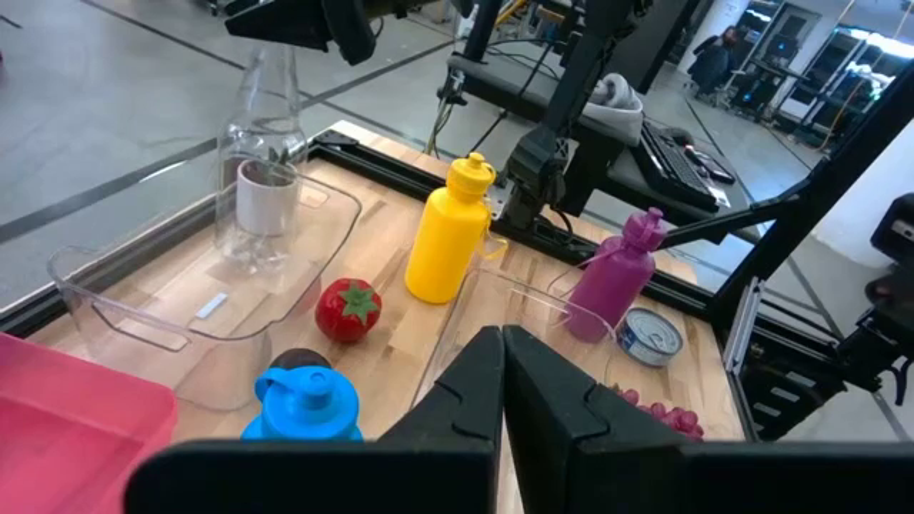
Is the width of the cap at 471,173 under 7 centimetres?
A) No
B) Yes
B)
Can you tell me if the cap at 471,173 is right or left of the blue bottle in this shot?
A) right
B) left
A)
Up or down in the image: which way must the blue bottle move to reach the cap at 471,173?
A) down
B) up
B)
If the cap at 471,173 were pushed to the blue bottle, would it move closer to the viewer or farther from the viewer?
A) farther
B) closer
B)
